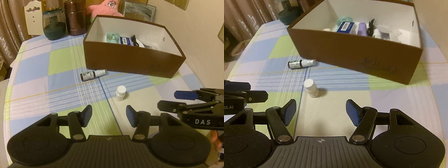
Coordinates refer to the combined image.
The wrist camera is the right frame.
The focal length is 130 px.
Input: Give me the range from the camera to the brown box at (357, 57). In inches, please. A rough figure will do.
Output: Approximately 11 in.
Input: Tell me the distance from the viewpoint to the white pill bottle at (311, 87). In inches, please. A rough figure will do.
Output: Approximately 11 in.
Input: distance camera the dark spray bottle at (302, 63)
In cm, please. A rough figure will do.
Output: Approximately 37 cm.
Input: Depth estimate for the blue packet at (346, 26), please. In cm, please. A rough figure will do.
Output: Approximately 35 cm.
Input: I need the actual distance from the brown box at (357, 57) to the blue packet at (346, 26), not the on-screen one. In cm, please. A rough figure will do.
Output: Approximately 13 cm.
